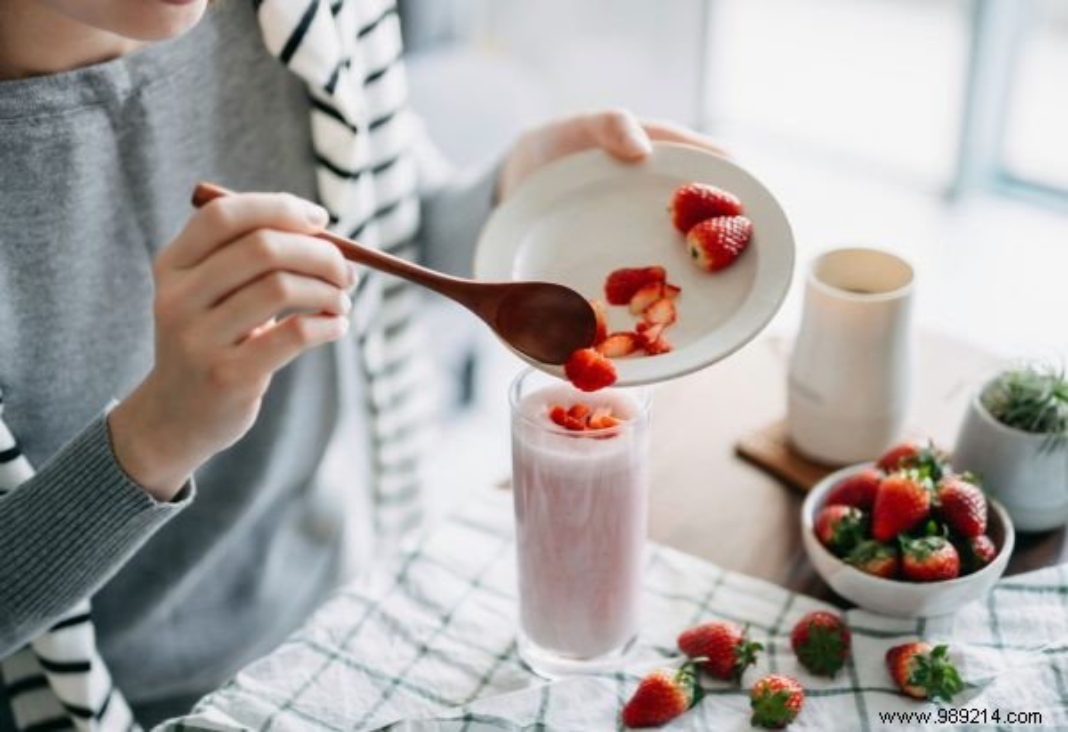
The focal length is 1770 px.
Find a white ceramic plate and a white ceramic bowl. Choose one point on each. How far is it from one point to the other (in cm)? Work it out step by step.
White ceramic plate: at (639, 232), depth ≈ 96.2 cm
White ceramic bowl: at (903, 590), depth ≈ 88.2 cm
Gap across the image ≈ 22.3 cm
Depth gap = 96.2 − 88.2 = 8.0 cm
Straight-line distance = √(gap across the image² + depth gap²) = √(22.3² + 8.0²) = 23.7 cm
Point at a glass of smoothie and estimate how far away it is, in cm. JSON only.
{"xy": [579, 526], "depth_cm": 88.7}
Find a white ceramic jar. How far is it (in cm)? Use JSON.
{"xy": [851, 357], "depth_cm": 99.4}
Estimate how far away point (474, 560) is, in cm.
98.2
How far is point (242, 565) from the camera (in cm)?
111.2
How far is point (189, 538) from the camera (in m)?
1.079
